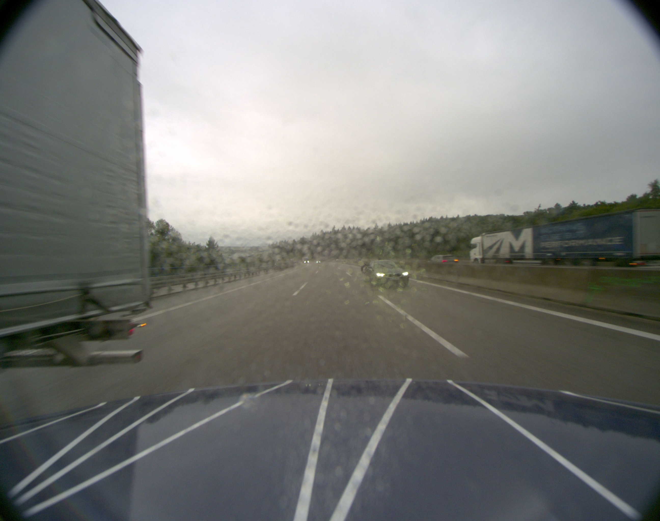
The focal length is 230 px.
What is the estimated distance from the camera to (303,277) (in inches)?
875

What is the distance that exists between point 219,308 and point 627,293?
37.1 feet

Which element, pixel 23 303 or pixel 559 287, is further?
pixel 559 287

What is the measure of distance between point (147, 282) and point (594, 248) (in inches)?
964

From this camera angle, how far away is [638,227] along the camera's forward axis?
1377 cm

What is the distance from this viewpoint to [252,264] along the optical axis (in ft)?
97.1

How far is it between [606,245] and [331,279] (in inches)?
744

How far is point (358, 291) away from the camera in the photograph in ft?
38.9

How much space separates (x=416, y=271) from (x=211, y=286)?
15.2 m

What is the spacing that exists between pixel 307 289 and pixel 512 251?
2216 cm

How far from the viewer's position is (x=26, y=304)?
158 cm

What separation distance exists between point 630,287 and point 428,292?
606 cm

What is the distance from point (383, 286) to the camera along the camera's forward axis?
543 inches

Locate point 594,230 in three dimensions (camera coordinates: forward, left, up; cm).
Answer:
(1600, -1816, 225)

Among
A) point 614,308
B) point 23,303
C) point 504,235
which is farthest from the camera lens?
point 504,235

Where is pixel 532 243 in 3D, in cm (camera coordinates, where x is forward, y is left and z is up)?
(2095, -1821, 178)

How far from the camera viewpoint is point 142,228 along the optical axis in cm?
267

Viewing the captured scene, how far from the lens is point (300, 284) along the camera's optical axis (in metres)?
16.6

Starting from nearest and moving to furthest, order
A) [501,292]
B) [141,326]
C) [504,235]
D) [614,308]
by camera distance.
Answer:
[141,326]
[614,308]
[501,292]
[504,235]

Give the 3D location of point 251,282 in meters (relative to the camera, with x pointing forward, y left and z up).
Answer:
(18.84, 6.49, -1.59)

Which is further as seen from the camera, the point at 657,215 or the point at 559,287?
the point at 657,215

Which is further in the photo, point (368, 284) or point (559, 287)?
point (368, 284)

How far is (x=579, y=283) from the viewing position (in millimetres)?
6206
